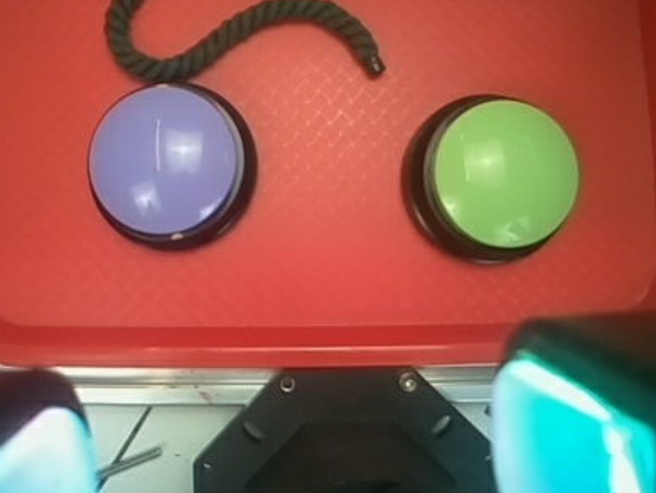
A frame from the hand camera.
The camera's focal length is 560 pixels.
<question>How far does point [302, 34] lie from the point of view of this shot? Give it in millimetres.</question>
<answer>301 millimetres</answer>
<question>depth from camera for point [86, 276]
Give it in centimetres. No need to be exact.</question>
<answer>29 centimetres</answer>
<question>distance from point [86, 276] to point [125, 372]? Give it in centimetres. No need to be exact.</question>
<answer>6 centimetres</answer>
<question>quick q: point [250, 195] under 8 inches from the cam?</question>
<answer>no</answer>
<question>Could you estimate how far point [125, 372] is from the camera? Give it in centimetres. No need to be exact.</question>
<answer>30 centimetres</answer>
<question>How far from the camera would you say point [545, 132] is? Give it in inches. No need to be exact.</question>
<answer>11 inches</answer>
